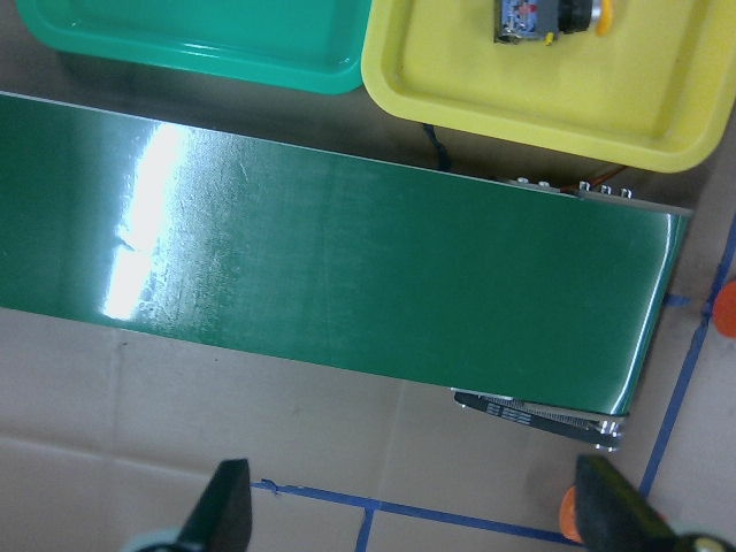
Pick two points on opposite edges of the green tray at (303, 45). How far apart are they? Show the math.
Real span: about 22.4 cm
Edges: (52, 46), (361, 46)
Span in pixels = 361 - 52 = 309 px
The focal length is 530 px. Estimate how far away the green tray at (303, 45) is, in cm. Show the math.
Depth = focal length * real span / span in pixels = 530 * 22.4 / 309 = 38.4 cm
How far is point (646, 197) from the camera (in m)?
0.422
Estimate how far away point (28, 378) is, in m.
0.475
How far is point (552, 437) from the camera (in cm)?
47.3
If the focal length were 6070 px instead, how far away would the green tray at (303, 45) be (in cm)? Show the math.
Depth = focal length * real span / span in pixels = 6070 * 22.4 / 309 = 440.0 cm
